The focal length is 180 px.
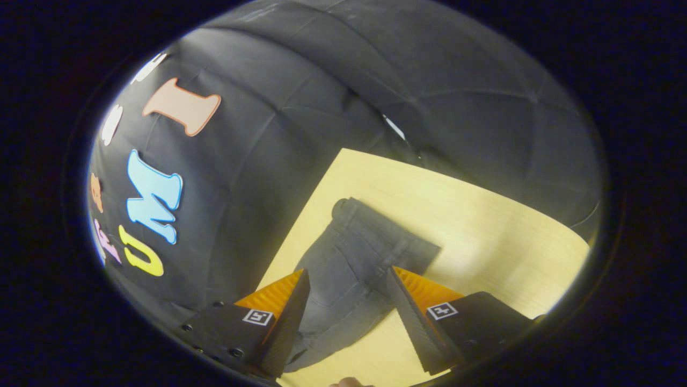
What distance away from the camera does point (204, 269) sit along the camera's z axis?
60.3cm

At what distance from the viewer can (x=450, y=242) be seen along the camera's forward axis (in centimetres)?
20.0

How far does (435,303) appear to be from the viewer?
7.8 centimetres

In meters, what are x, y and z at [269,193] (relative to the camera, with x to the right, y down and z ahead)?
(-0.267, -0.075, 0.642)

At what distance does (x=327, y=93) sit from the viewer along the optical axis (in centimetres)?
49.0

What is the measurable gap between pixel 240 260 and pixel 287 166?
20.66 inches

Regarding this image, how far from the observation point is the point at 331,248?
338 mm

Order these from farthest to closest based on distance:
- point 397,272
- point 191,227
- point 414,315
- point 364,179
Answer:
point 191,227 > point 364,179 > point 397,272 > point 414,315

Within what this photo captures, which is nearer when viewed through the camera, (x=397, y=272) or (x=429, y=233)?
(x=397, y=272)

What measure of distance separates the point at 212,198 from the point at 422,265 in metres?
0.67

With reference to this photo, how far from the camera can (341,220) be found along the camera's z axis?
1.153 feet

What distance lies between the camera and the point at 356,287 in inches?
10.32

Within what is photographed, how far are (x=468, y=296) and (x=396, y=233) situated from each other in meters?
0.19

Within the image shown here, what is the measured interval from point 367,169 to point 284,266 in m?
0.39

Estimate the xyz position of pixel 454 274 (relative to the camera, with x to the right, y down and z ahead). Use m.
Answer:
(0.151, 0.096, 0.180)

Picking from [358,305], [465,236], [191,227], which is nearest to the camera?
[465,236]

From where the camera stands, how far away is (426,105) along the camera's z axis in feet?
1.18

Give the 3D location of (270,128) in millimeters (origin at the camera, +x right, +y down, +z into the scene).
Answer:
(-236, -319, 519)

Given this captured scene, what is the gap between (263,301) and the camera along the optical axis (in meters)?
0.09

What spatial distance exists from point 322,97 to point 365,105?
0.16m

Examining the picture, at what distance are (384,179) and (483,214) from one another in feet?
0.66

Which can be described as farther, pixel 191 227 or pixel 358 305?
pixel 191 227

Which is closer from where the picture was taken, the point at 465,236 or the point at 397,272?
the point at 397,272
